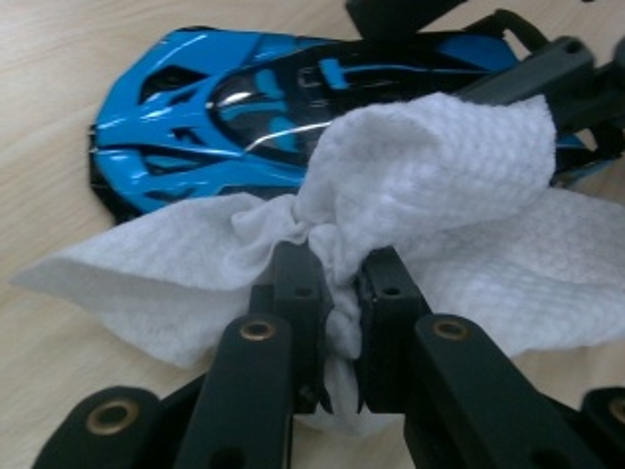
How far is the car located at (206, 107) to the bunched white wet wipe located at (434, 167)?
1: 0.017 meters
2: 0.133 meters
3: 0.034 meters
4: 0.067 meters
4
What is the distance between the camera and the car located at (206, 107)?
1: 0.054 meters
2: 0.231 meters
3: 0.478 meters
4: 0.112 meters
4
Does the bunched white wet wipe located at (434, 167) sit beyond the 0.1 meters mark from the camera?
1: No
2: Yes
1
